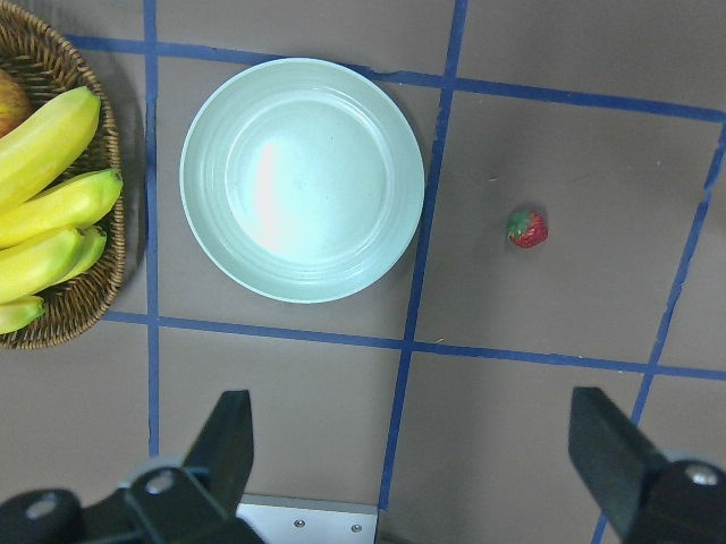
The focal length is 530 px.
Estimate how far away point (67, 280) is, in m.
0.461
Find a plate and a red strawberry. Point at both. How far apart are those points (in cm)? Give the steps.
Plate: pixel (301, 170), depth ≈ 44.2 cm
Red strawberry: pixel (525, 227), depth ≈ 43.9 cm
Offset across the image ≈ 19.2 cm
Depth offset = 44.2 − 43.9 = 0.3 cm
Distance = √(offset across the image² + depth offset²) = √(19.2² + 0.3²) = 19.2 cm
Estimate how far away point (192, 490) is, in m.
0.098
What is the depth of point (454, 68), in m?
0.422
